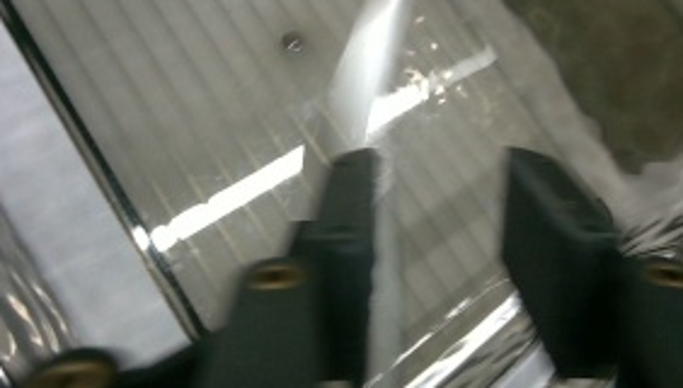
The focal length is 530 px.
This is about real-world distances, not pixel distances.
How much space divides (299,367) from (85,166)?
140 mm

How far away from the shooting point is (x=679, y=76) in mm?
152

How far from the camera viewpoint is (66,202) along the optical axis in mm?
168

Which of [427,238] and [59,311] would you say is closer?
[59,311]

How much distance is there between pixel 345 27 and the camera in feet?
0.670

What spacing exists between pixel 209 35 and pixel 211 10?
1.0 cm

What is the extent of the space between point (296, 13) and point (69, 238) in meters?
0.110

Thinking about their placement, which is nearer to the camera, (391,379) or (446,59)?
(391,379)

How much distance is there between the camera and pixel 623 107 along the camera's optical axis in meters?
0.184

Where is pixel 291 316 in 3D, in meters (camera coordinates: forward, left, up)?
(0.064, 0.006, -0.014)

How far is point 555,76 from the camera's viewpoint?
20.9 centimetres

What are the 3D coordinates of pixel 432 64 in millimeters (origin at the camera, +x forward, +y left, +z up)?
(208, -37, 53)

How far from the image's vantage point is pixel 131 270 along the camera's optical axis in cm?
16.7

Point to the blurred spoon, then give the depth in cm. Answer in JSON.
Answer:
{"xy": [376, 47], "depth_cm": 20.5}

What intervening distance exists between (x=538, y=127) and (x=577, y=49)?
1.42 inches

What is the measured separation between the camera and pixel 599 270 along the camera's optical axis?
0.235ft

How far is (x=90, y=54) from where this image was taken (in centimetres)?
18.1

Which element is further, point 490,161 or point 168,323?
point 490,161
